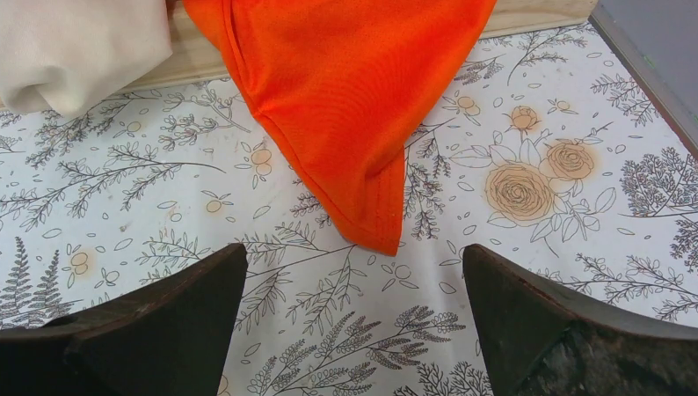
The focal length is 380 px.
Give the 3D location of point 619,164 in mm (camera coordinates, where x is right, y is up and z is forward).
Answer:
(163, 20, 225)

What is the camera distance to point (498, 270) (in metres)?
0.113

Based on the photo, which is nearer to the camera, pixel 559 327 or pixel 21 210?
pixel 559 327

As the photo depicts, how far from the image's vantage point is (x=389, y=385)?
0.175 meters

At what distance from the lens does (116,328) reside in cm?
7.1

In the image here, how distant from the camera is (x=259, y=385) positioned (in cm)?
17.8

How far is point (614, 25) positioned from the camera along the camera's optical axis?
0.276 m

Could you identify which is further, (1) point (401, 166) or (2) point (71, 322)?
(1) point (401, 166)

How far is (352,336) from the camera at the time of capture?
18.6 centimetres

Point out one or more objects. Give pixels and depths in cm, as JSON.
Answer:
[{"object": "orange shirt", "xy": [349, 97], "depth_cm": 23.1}]

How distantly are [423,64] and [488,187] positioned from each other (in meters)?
0.082

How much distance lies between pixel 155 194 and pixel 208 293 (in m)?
0.144

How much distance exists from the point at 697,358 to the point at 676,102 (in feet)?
0.888

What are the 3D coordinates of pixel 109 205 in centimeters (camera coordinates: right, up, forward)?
(-14.4, -0.5, 23.0)

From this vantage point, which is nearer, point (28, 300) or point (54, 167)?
point (28, 300)

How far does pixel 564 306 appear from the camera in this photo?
8.5 centimetres

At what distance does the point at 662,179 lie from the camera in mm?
218

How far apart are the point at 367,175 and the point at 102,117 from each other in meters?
0.193
